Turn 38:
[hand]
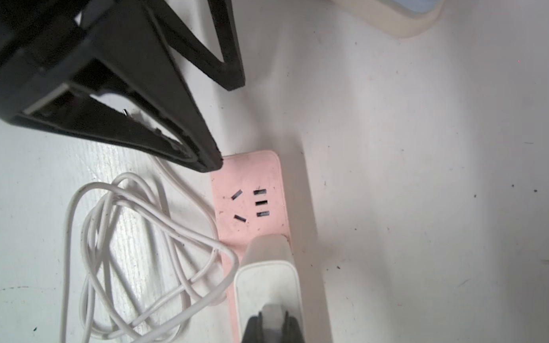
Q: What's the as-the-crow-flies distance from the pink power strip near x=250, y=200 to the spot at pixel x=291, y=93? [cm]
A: 7 cm.
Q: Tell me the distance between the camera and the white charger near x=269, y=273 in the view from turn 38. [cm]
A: 10 cm.
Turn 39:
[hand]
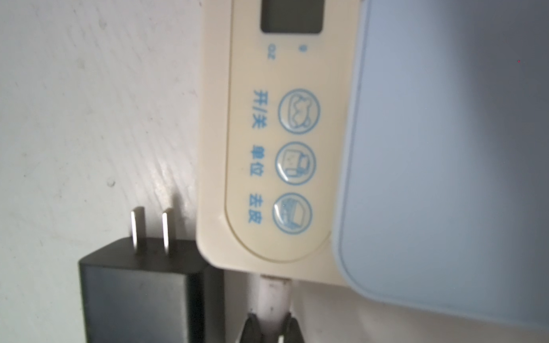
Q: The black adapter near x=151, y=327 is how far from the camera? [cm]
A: 9 cm.
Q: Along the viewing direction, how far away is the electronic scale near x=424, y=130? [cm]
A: 7 cm.
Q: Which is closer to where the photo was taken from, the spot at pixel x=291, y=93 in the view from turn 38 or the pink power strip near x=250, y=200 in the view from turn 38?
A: The pink power strip near x=250, y=200 in the view from turn 38.
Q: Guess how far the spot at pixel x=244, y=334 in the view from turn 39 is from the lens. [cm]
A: 8 cm.
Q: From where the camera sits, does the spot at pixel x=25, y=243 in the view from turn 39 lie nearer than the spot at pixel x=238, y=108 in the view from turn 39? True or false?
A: False.
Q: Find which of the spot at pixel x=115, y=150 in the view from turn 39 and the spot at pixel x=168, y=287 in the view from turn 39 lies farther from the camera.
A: The spot at pixel x=115, y=150 in the view from turn 39.
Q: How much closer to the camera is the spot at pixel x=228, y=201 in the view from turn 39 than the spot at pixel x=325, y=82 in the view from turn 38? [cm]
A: 10 cm.
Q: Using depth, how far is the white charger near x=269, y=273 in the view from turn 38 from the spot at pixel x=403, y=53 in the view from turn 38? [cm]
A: 17 cm.
